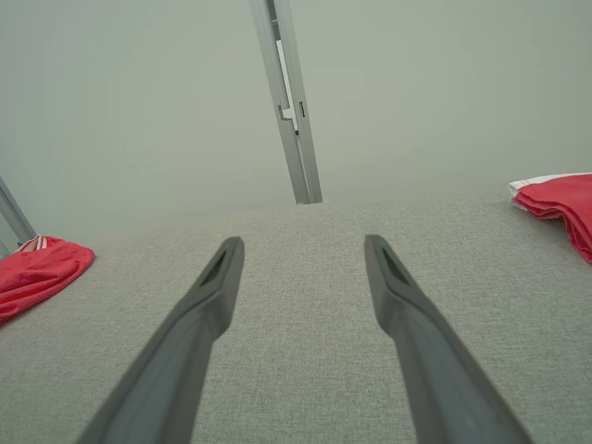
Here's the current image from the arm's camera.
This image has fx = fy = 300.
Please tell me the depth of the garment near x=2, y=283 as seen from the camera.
Around 38.4 cm.

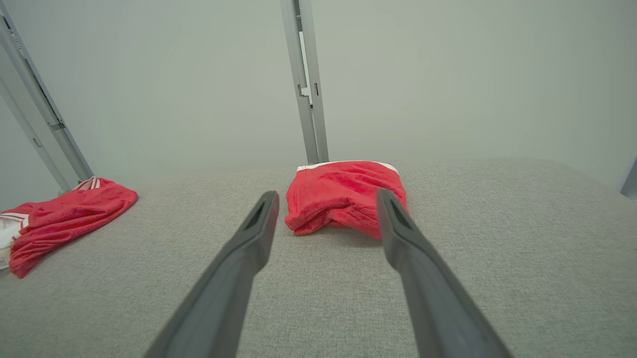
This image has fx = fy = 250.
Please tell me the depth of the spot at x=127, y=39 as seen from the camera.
Around 76.5 cm.

